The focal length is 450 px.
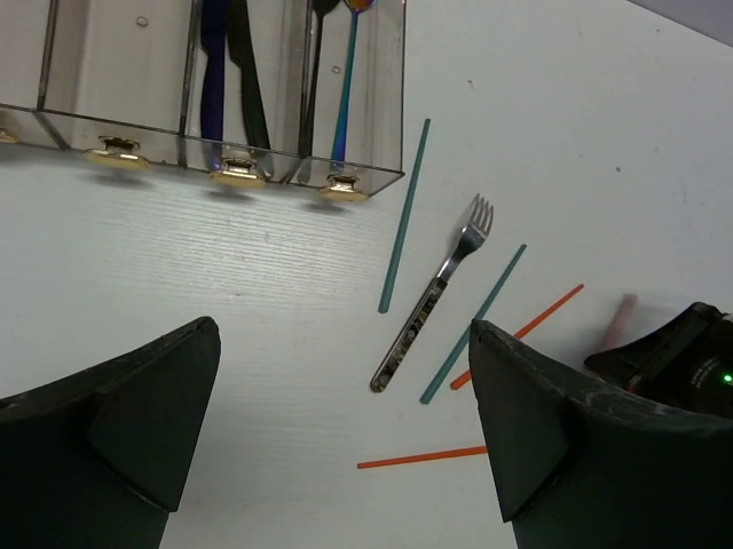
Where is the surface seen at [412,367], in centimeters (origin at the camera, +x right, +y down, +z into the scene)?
(4.9, 7.9, 39.8)

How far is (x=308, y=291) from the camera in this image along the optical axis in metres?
0.372

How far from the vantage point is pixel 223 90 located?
1.175ft

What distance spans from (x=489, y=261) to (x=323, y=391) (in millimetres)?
202

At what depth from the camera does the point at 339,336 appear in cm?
37.8

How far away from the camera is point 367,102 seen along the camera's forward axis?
40.6 centimetres

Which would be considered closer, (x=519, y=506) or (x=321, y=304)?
(x=519, y=506)

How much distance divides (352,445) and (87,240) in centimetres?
25.7

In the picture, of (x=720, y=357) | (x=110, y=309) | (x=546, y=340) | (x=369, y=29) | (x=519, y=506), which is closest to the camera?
(x=519, y=506)

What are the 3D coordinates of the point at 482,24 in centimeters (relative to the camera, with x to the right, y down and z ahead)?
(12.9, -26.3, 46.0)

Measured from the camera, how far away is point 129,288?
0.327 meters

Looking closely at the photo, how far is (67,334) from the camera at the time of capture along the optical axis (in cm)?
31.1

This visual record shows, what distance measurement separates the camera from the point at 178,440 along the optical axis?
0.384 ft

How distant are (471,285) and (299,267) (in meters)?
0.166

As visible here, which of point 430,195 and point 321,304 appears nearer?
point 321,304

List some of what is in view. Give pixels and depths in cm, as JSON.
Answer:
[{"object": "containers", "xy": [138, 80], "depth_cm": 34.0}]

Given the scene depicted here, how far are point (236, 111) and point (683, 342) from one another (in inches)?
16.15

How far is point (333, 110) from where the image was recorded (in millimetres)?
394
